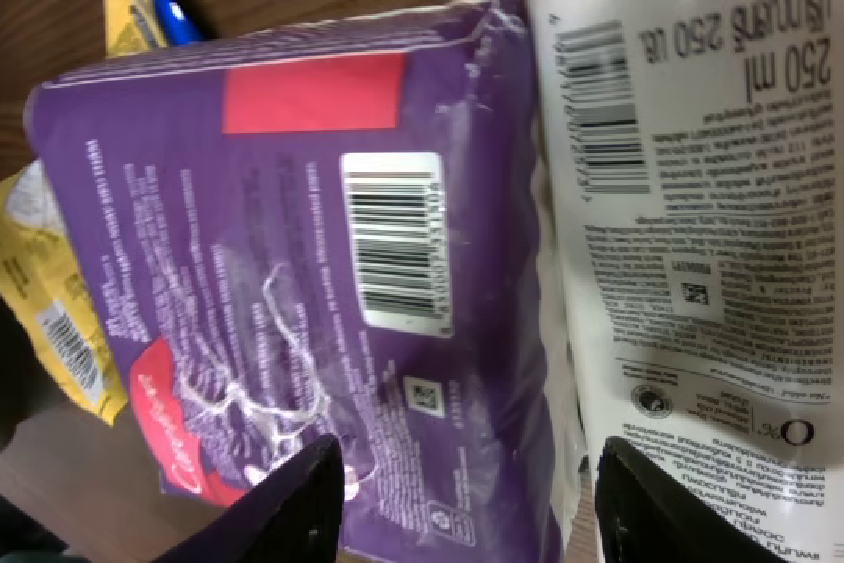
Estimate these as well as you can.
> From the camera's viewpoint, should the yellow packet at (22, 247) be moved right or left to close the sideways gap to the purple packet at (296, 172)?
Right.
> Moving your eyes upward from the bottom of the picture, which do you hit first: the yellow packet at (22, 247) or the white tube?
The yellow packet.
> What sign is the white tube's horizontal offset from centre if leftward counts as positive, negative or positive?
Negative.
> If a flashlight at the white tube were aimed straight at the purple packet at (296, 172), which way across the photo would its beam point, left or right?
Left.
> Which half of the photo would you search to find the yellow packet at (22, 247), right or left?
Left.
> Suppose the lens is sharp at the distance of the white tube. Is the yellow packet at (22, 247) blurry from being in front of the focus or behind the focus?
Behind the focus.
